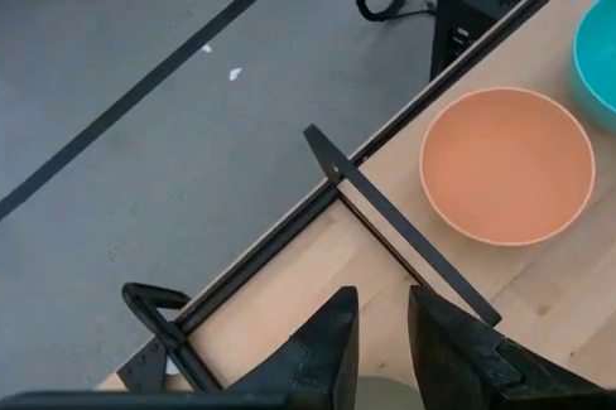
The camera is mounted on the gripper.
**Does the orange bowl near (506,163) lie left or right of the jaws? Reply in plain English.**
Relative to the gripper, the orange bowl near (506,163) is on the right.

**In the approach direction, what's the distance between the fingertips and the orange bowl near (506,163)? Reply in plain English.**
The axial distance from the jaws to the orange bowl near (506,163) is 309mm.

